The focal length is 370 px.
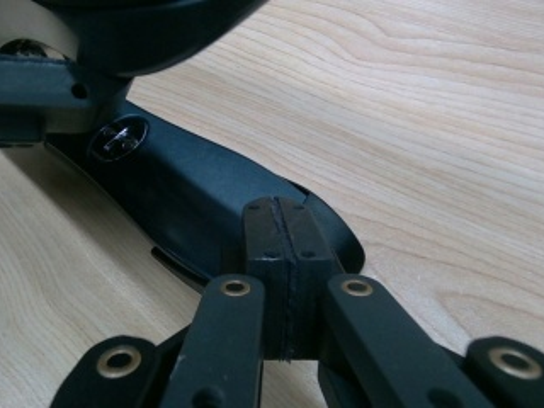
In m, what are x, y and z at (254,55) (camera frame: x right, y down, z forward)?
(-0.010, -0.082, 0.204)

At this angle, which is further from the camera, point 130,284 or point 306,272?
point 130,284

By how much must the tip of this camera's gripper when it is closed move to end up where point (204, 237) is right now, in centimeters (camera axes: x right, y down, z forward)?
(-2.1, 0.4, 0.6)

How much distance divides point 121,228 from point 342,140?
99mm

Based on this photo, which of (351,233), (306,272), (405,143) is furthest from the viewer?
(405,143)

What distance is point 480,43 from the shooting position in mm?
189

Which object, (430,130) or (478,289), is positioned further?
(430,130)

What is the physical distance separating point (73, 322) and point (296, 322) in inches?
3.70

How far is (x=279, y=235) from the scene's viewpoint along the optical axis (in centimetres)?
7.5

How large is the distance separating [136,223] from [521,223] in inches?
5.39

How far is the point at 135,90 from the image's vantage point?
0.198 metres

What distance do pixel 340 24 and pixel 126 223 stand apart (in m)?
0.161

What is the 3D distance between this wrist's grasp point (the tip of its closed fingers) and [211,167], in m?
0.040

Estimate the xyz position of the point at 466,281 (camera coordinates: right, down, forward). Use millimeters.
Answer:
(61, 24, 121)

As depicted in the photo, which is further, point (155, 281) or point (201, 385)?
point (155, 281)

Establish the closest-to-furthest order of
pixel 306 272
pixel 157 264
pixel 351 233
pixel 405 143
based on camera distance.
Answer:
pixel 306 272 → pixel 351 233 → pixel 157 264 → pixel 405 143

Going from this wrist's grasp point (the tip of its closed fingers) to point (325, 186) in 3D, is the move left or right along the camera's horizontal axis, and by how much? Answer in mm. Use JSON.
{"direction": "right", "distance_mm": 22}

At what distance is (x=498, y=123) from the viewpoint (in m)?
0.158

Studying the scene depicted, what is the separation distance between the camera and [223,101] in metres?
0.185

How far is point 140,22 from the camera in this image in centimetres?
8.2

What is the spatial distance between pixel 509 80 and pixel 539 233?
7.9 cm

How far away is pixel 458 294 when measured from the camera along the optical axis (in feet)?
0.391

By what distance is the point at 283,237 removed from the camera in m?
0.075

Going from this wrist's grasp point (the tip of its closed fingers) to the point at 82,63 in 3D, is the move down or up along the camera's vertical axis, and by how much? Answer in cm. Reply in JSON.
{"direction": "up", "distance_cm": 4.3}

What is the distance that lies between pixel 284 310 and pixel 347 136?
10.9 centimetres

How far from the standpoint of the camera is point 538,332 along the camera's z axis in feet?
0.365

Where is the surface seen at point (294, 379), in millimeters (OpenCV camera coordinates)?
(6, 51, 109)
